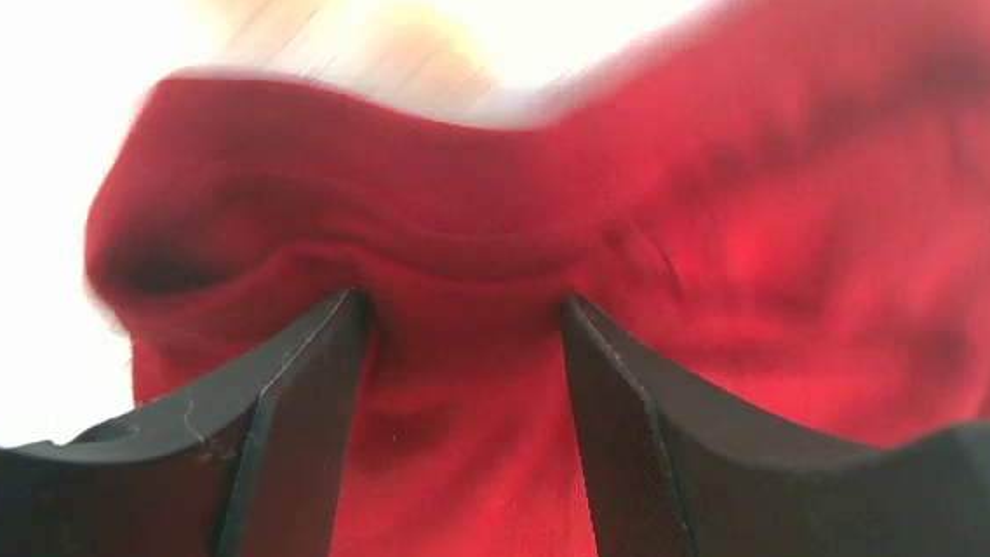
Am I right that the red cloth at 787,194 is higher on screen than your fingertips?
Yes.
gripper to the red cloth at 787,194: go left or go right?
For the red cloth at 787,194, it's right.
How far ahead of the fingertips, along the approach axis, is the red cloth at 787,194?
Around 16 millimetres to go.
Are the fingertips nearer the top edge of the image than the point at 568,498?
Yes.
